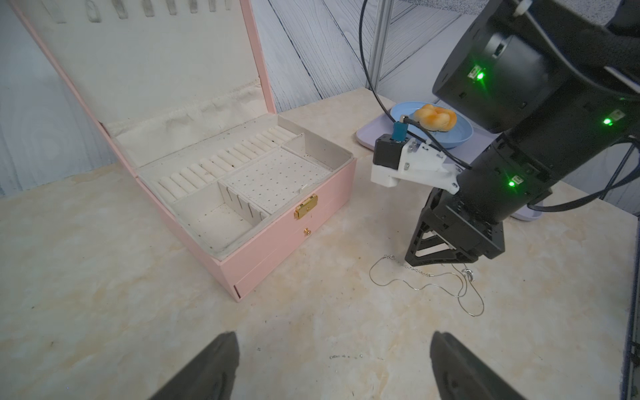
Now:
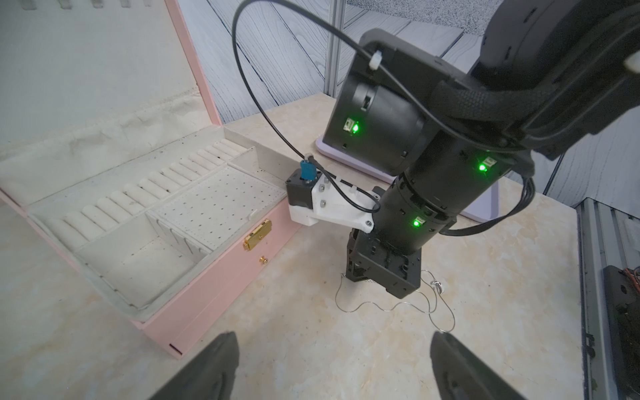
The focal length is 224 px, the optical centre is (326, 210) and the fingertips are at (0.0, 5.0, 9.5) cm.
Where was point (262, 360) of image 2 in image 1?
[303, 313]
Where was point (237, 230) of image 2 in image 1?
[290, 200]
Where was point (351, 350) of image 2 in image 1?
[380, 317]
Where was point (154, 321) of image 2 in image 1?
[228, 261]
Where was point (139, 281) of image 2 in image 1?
[212, 234]
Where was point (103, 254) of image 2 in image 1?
[186, 211]
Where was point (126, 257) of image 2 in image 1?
[201, 216]
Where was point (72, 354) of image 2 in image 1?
[160, 286]
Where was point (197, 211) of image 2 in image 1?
[257, 183]
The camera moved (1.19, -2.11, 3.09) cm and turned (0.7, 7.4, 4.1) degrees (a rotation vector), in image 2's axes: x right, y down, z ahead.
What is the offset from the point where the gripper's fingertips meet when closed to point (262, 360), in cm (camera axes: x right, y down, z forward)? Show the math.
Match in image 1: (303, 313)
Lens distortion: small
Without the rotation = (303, 313) rotated by (-0.7, -7.4, -4.1) degrees = (281, 321)
Parallax in y = 321 − 360 = -39 px
Pixels from centre = 321 − 210 = 111 px
Depth = (focal length × move down − pixels from centre × move ahead) ÷ parallax = (224 × (-2.11) − 111 × 3.09) ÷ (-39) = (-472.64 − 342.99) ÷ (-39) = -815.63 ÷ (-39) = 20.9 cm
Right of the camera ≈ -6.0 cm
Down from the camera ≈ 13.1 cm
From the fingertips = (right, down, depth) − fingertips = (-6.0, 13.1, 20.9) − (0.0, 5.0, 9.5) = (-6.0, 8.1, 11.4) cm
Would the fingertips close on that exact spot? no
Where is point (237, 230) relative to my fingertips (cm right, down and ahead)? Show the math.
Match in image 1: (290, 200)
Lens distortion: small, but non-square pixels can throw off triangulation
Depth by eye ≈ 21.2 cm
Right of the camera = (x − centre x) × depth ÷ focal length = (237 − 326) × 21.2 ÷ 224 = -8.4 cm
Down from the camera = (y − centre y) × depth ÷ focal length = (230 − 210) × 21.2 ÷ 224 = 1.9 cm
From the fingertips = (right, down, depth) − fingertips = (-8.4, 1.9, 21.2) − (0.0, 5.0, 9.5) = (-8.4, -3.1, 11.7) cm
Would the fingertips close on that exact spot? no
